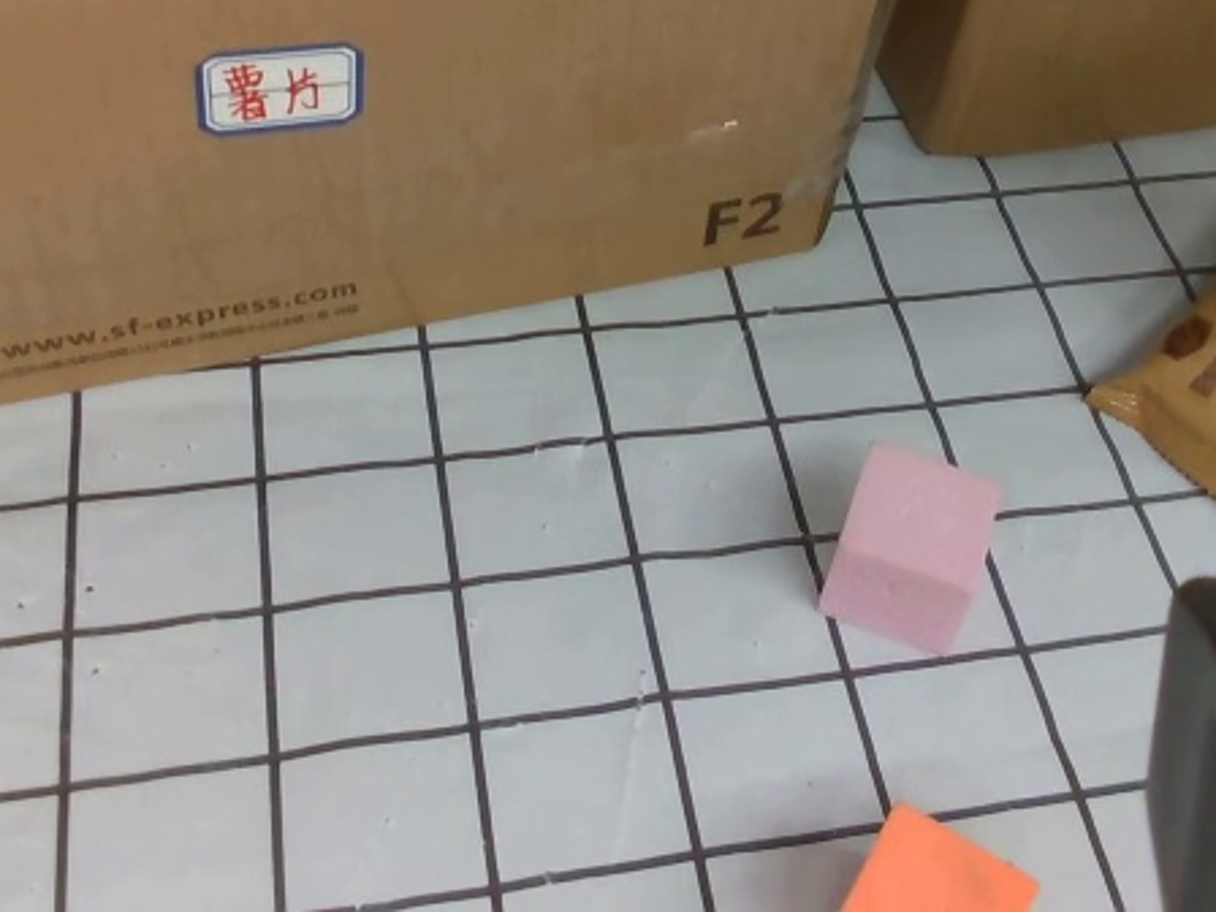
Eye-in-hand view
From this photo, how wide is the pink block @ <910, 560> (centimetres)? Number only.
3.4
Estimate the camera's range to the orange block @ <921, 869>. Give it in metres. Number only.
0.347
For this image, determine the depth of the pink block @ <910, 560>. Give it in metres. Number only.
0.399
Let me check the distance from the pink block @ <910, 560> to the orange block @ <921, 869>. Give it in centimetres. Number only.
7.7
